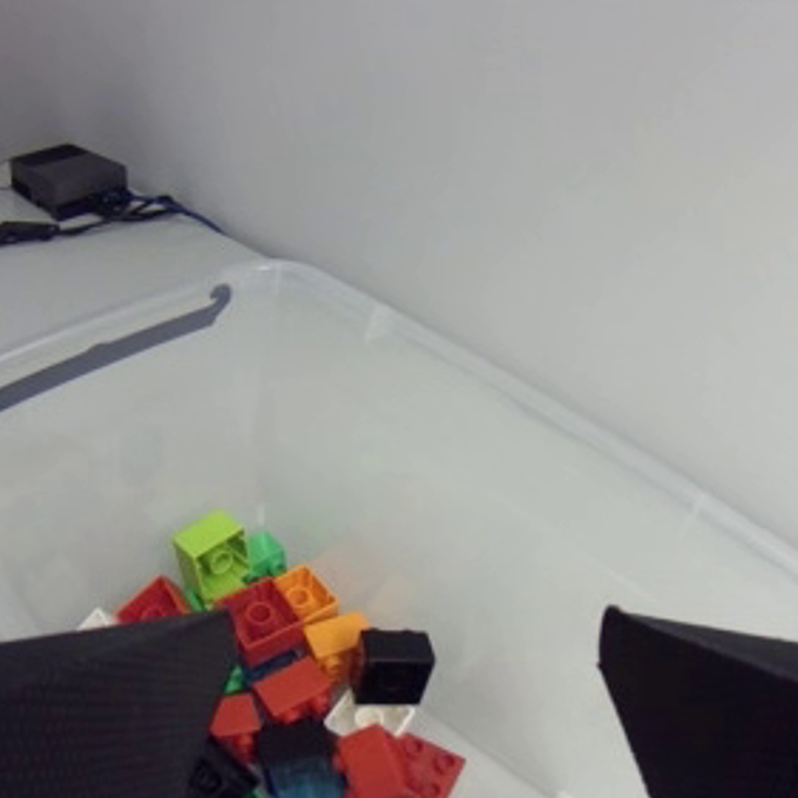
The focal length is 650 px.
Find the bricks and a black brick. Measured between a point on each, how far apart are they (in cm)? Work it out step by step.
Bricks: at (310, 734), depth ≈ 25.6 cm
Black brick: at (393, 663), depth ≈ 26.7 cm
Gap in the image plane ≈ 4.6 cm
Depth gap = 26.7 - 25.6 = 1.1 cm
Distance = sqrt(gap in the image plane^2 + depth gap^2) = sqrt(4.6^2 + 1.1^2) = 4.7 cm
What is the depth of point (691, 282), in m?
0.414
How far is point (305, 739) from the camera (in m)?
0.253
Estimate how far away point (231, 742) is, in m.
0.251
